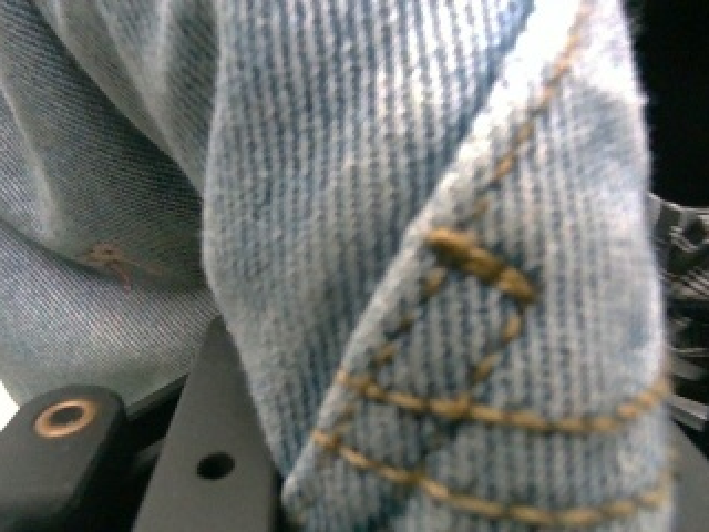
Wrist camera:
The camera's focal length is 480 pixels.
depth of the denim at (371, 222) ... 2 inches
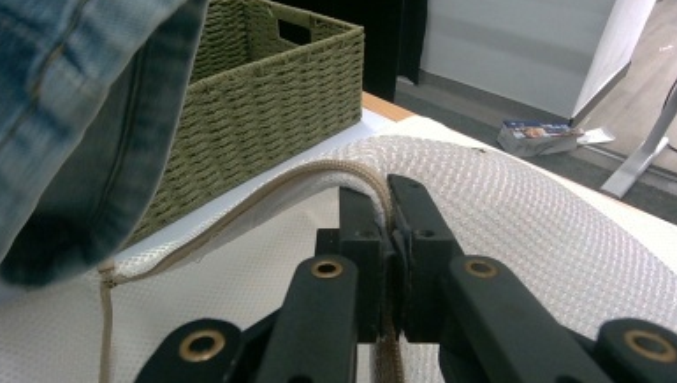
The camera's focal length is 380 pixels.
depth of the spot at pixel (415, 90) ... 70 inches
